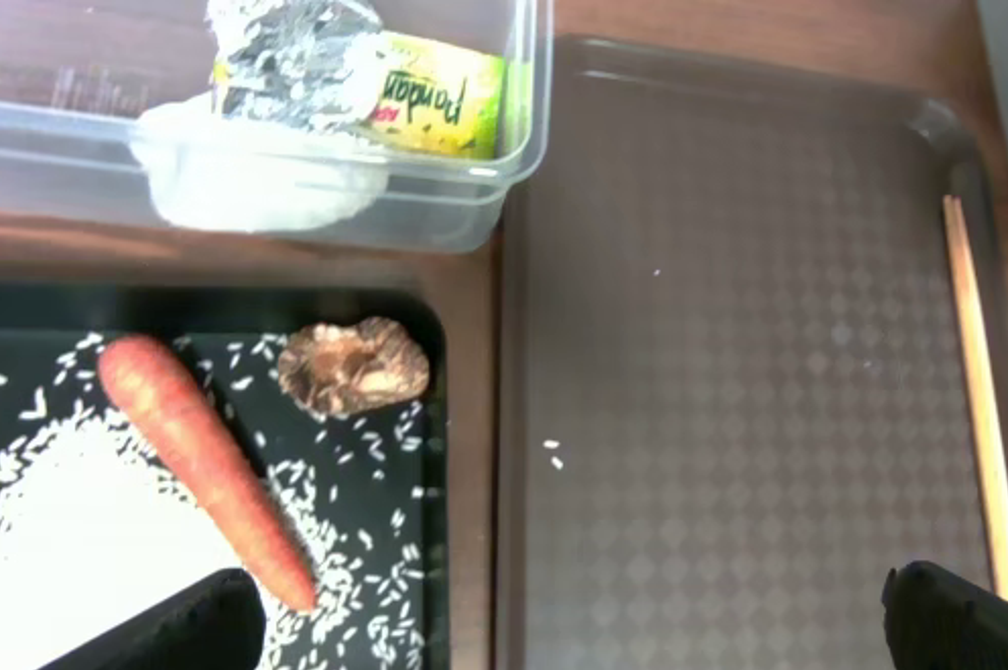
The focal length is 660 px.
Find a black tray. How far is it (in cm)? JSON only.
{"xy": [187, 307], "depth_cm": 28.5}
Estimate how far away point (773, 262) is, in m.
0.375
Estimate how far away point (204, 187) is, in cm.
26.9
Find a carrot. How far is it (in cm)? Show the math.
Pixel: (206, 472)
Edge pixels: (114, 342), (315, 592)
Size in pixels = sqrt((315 - 114)^2 + (592 - 342)^2) = 321 px
True size ≈ 13.1 cm
Distance = focal length * true size / size in pixels = 660 * 13.1 / 321 = 26.9 cm
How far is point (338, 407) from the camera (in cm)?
28.9
